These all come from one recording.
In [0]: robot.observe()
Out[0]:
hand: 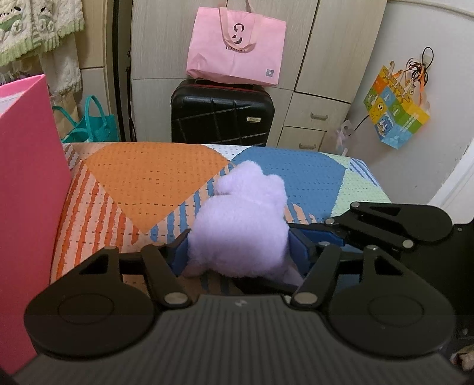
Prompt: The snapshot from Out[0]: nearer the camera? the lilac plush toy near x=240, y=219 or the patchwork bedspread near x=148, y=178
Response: The lilac plush toy is nearer.

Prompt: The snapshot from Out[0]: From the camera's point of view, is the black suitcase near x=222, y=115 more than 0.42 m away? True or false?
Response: true

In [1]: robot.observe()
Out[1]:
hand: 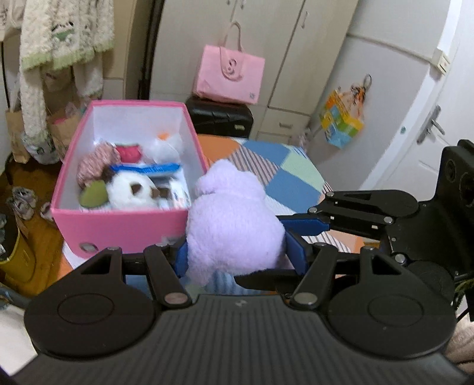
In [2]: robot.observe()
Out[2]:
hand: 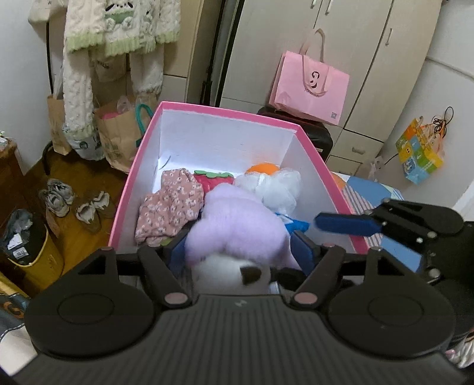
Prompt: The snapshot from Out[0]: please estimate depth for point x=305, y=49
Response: Roughly 0.756 m.

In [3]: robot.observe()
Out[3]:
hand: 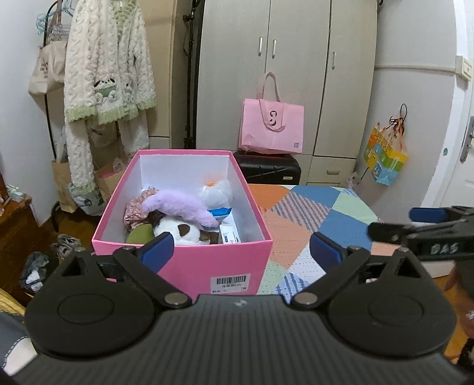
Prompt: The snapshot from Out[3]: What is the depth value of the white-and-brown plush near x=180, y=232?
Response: Somewhere near 0.291 m.

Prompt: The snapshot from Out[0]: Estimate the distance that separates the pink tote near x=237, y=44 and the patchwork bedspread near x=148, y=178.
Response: roughly 0.620 m

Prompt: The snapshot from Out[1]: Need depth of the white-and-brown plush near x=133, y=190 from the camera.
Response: Maybe 0.283 m.

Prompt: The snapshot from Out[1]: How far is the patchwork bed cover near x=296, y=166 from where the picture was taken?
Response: About 0.582 m.

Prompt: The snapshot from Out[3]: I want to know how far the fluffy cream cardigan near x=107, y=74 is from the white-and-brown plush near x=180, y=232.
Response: The distance is about 0.812 m.

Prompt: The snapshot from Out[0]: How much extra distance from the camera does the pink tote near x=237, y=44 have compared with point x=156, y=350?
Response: Depth difference is 0.583 m.

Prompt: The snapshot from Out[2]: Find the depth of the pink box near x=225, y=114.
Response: 0.290 m, roughly.

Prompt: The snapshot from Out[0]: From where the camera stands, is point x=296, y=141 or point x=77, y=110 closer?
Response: Point x=77, y=110 sits closer.

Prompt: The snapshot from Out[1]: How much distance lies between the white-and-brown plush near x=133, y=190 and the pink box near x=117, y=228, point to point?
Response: About 0.077 m, straight-line.

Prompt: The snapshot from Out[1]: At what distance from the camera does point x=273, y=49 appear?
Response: Point x=273, y=49 sits about 1.023 m away.

